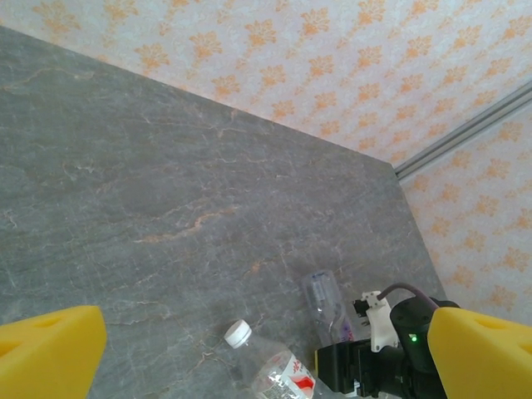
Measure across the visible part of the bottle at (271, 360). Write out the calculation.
Actual size ≈ 6.3 cm
Edge pixels: (247, 384), (286, 347)
Apparent size = √((286 − 247)² + (384 − 347)²) = 54 px
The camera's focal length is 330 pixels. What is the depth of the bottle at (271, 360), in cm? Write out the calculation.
Depth = focal length × actual size / apparent size = 330 × 6.3 / 54 = 38.5 cm
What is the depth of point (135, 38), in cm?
52.4
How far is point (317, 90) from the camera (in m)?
0.68
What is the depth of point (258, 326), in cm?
46.5
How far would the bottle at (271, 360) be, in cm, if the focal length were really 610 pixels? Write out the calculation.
Depth = focal length × actual size / apparent size = 610 × 6.3 / 54 = 71.2 cm
